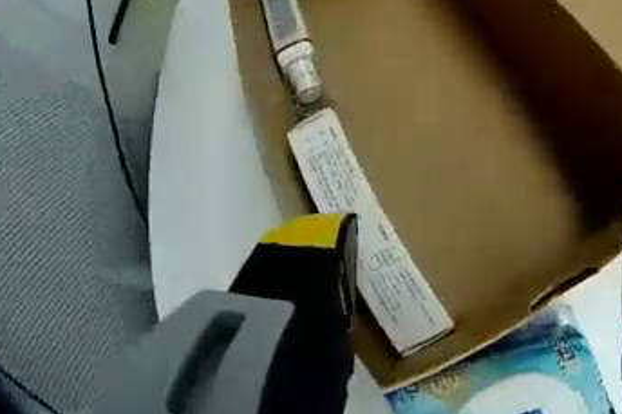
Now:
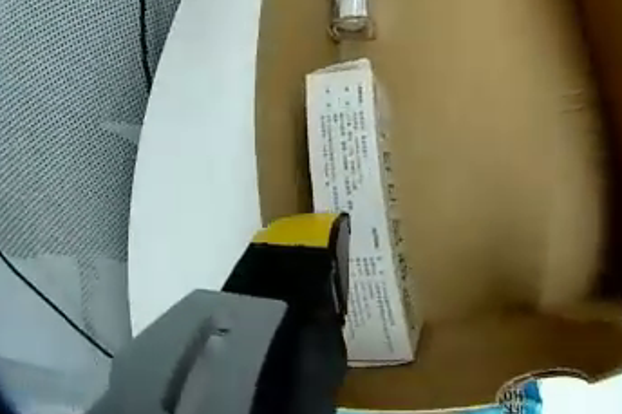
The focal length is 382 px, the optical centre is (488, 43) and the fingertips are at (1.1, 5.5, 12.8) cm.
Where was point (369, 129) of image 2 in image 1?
[349, 155]
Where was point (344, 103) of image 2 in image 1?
[323, 144]
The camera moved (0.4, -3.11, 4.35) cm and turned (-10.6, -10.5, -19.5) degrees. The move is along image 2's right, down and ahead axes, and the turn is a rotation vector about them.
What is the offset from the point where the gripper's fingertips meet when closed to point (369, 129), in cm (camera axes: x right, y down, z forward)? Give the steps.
In image 1: (349, 155)
Lens distortion: large, but it has little effect on this depth
Without the rotation = (349, 155) rotated by (10.6, 10.5, 19.5) degrees = (410, 42)
Disparity in y = 42 − 129 = -87 px
Pixels from centre = 42 − 43 = -1 px
Depth = (focal length × move down − pixels from centre × move ahead) ÷ disparity = (382 × (-3.11) − (-1) × 4.35) ÷ (-87) = (-1188.02 − (-4.35)) ÷ (-87) = -1183.67 ÷ (-87) = 13.6 cm
Right of the camera ≈ -4.5 cm
Down from the camera ≈ 3.2 cm
From the fingertips = (right, down, depth) − fingertips = (-4.5, 3.2, 13.6) − (1.1, 5.5, 12.8) = (-5.6, -2.3, 0.8) cm
Between the fingers? no
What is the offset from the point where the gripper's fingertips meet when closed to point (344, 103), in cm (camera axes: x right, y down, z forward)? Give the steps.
In image 1: (323, 144)
Lens distortion: large, but it has little effect on this depth
Without the rotation = (323, 144) rotated by (10.6, 10.5, 19.5) degrees = (391, 24)
Disparity in y = 24 − 103 = -79 px
Pixels from centre = 24 − 43 = -19 px
Depth = (focal length × move down − pixels from centre × move ahead) ÷ disparity = (382 × (-3.11) − (-19) × 4.35) ÷ (-79) = (-1188.02 − (-82.65)) ÷ (-79) = -1105.37 ÷ (-79) = 14.0 cm
Right of the camera ≈ -5.6 cm
Down from the camera ≈ 2.4 cm
From the fingertips = (right, down, depth) − fingertips = (-5.6, 2.4, 14.0) − (1.1, 5.5, 12.8) = (-6.7, -3.1, 1.2) cm
Between the fingers? no
